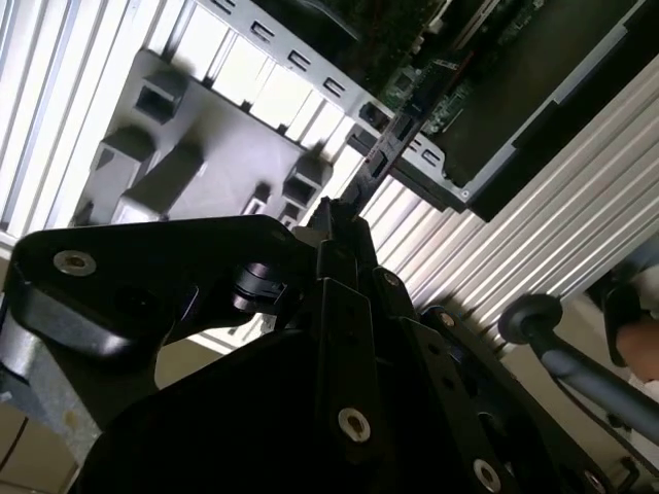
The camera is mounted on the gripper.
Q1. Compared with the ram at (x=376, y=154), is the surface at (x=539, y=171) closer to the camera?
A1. no

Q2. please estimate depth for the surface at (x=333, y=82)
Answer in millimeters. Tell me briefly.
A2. The camera sees the surface at (x=333, y=82) at a depth of 213 millimeters.

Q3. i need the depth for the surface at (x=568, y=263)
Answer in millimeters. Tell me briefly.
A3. In camera coordinates, the surface at (x=568, y=263) has a depth of 486 millimeters.

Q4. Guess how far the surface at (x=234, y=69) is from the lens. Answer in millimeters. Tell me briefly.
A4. The surface at (x=234, y=69) appears at a camera distance of 367 millimeters.

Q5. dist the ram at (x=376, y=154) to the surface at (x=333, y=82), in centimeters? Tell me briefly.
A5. From the ram at (x=376, y=154) to the surface at (x=333, y=82) it is 7.8 centimeters.

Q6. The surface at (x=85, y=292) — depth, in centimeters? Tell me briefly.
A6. The surface at (x=85, y=292) has a depth from the camera of 6.7 centimeters.

